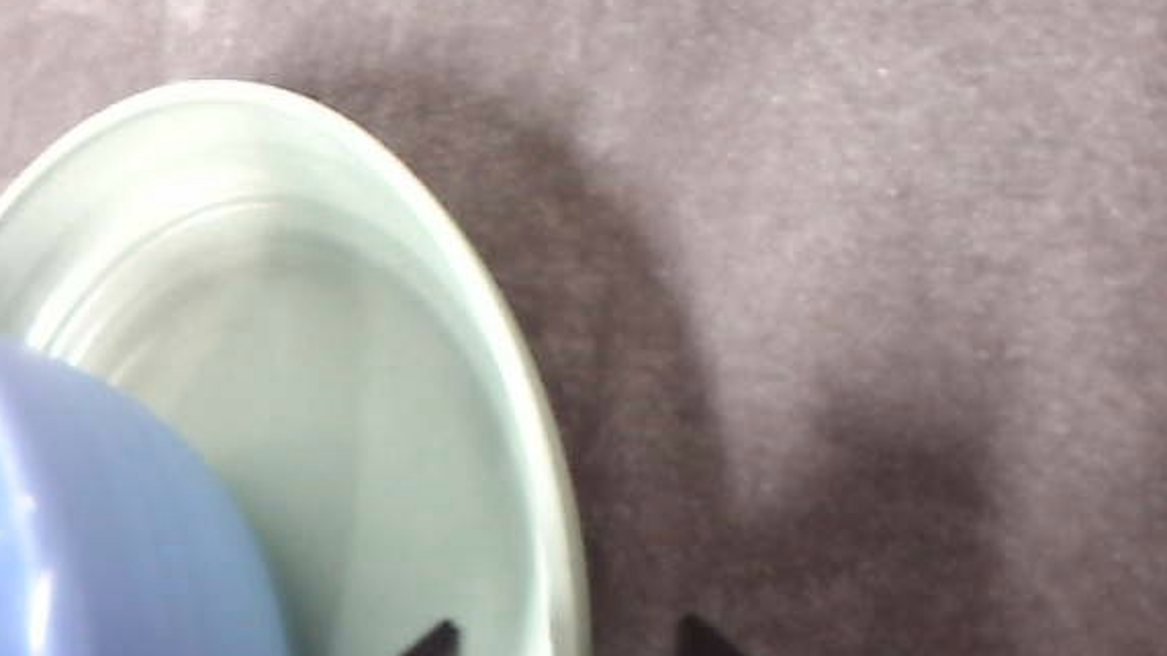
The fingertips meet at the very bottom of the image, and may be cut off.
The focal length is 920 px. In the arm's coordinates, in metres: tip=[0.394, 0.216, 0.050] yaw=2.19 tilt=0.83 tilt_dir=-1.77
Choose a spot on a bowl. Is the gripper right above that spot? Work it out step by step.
Bowl: at (60, 638)
Going straight down, the gripper lands at: (571, 649)
Error right in the image ≈ -0.032 m
Error up in the image ≈ 0.001 m
Image right, in the arm's axes = (cos(yaw), sin(yaw)) = (cos(2.19), sin(2.19)) = (-0.580, 0.814)
Image up, in the arm's axes = (-sin(yaw), cos(yaw)) = (-0.814, -0.580)
Move = error right · image right + error up · image up = -0.032 · (-0.580, 0.814) + 0.001 · (-0.814, -0.580) = (0.018, -0.027) m
Target = tip + move = (0.394, 0.216) + (0.018, -0.027) = (0.412, 0.189) m
Length of the move = √(0.018² + (-0.027)²) = 0.032 m
Lined up (within 0.02 m)? 0.032 ≥ 0.02, so no
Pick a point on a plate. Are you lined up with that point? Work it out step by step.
Plate: at (366, 411)
Going straight down, the gripper lands at: (571, 649)
Error right in the image ≈ -0.046 m
Error up in the image ≈ 0.038 m
Image right, in the arm's axes = (cos(yaw), sin(yaw)) = (cos(2.19), sin(2.19)) = (-0.580, 0.814)
Image up, in the arm's axes = (-sin(yaw), cos(yaw)) = (-0.814, -0.580)
Move = error right · image right + error up · image up = -0.046 · (-0.580, 0.814) + 0.038 · (-0.814, -0.580) = (-0.004, -0.059) m
Target = tip + move = (0.394, 0.216) + (-0.004, -0.059) = (0.390, 0.157) m
Length of the move = √((-0.004)² + (-0.059)²) = 0.059 m
Lined up (within 0.02 m)? 0.059 ≥ 0.02, so no
